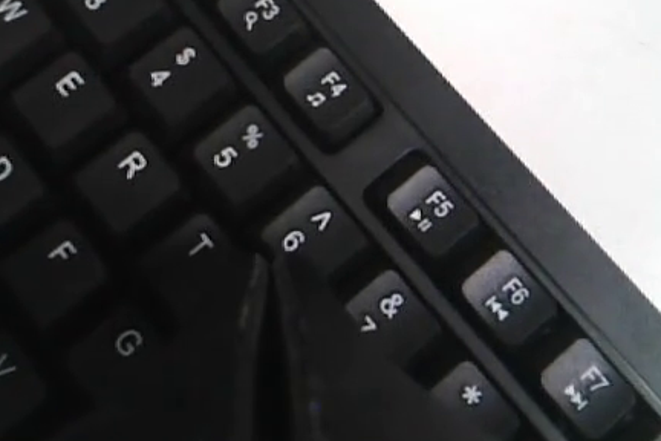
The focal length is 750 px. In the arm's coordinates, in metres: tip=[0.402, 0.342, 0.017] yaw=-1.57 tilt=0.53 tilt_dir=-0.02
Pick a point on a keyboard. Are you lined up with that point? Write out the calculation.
Keyboard: pixel (74, 68)
Where the gripper would land: (266, 341)
Error right in the picture ≈ -0.036 m
Error up in the picture ≈ 0.047 m
Picture right, in the arm's axes = (cos(yaw), sin(yaw)) = (cos(-1.57), sin(-1.57)) = (0.001, -1.000)
Picture up, in the arm's axes = (-sin(yaw), cos(yaw)) = (1.000, 0.001)
Move = error right · picture right + error up · picture up = -0.036 · (0.001, -1.000) + 0.047 · (1.000, 0.001) = (0.047, 0.036) m
New position = tip + move = (0.402, 0.342) + (0.047, 0.036) = (0.449, 0.378) m
Distance to move = √(0.047² + 0.036²) = 0.059 m
Lined up (within 0.02 m)? 0.059 ≥ 0.02, so no
